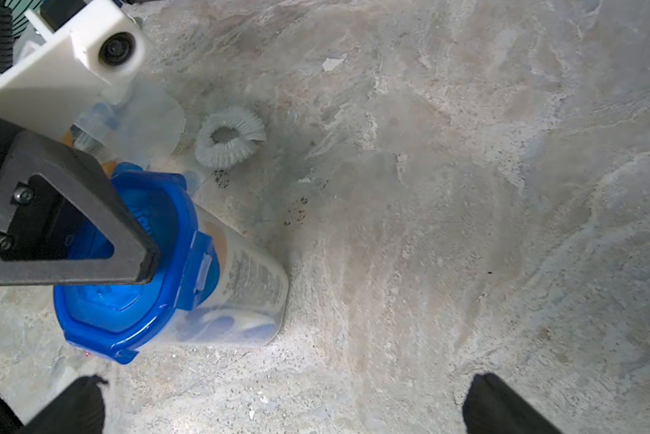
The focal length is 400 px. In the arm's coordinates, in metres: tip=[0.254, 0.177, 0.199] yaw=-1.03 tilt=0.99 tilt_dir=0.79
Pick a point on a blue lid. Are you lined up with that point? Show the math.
Blue lid: pixel (128, 317)
Spot straight below the gripper: (388, 396)
Gap right in the picture ≈ -0.093 m
Gap up in the picture ≈ 0.029 m
Picture right, in the arm's axes = (cos(yaw), sin(yaw)) = (cos(-1.03), sin(-1.03)) = (0.515, -0.857)
Picture up, in the arm's axes = (-sin(yaw), cos(yaw)) = (0.857, 0.515)
Move = gap right × picture right + gap up × picture up = -0.093 × (0.515, -0.857) + 0.029 × (0.857, 0.515) = (-0.023, 0.095) m
Goal = tip + move = (0.254, 0.177) + (-0.023, 0.095) = (0.231, 0.272) m
Distance to move = √((-0.023)² + 0.095²) = 0.098 m
Lined up (within 0.02 m)? 0.098 ≥ 0.02, so no
